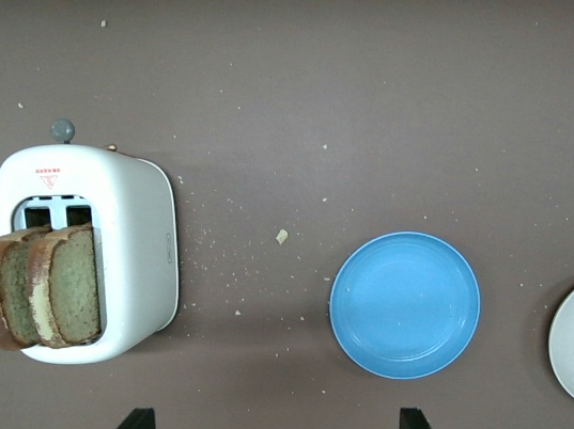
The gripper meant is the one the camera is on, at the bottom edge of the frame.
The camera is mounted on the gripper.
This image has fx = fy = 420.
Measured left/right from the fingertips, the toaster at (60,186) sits twenty-three centimetres to the left.
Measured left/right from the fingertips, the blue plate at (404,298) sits fifteen centimetres to the right.
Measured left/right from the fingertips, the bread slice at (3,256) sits twenty-four centimetres to the left.
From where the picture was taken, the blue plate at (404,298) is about fifty-six centimetres away.
